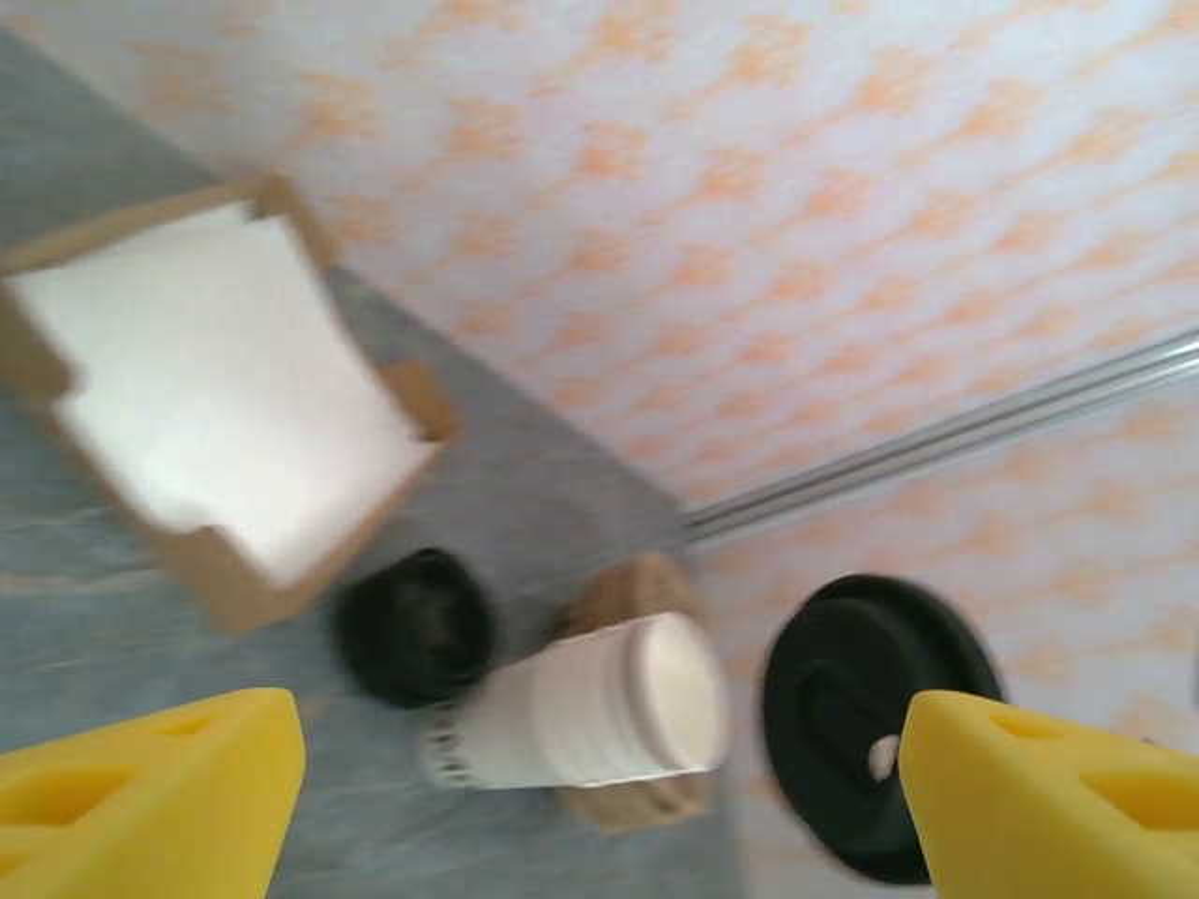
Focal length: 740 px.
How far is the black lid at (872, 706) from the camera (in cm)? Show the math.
Physical size ≈ 7.8 cm
Edges: (821, 838), (920, 587)
Size in the image = sqrt((920 - 821)^2 + (838 - 587)^2) = 270 px
Depth = focal length * physical size / size in the image = 740 * 7.8 / 270 = 21.4 cm
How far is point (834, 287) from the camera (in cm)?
67.4
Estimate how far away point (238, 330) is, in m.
0.442
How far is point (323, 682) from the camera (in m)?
0.432
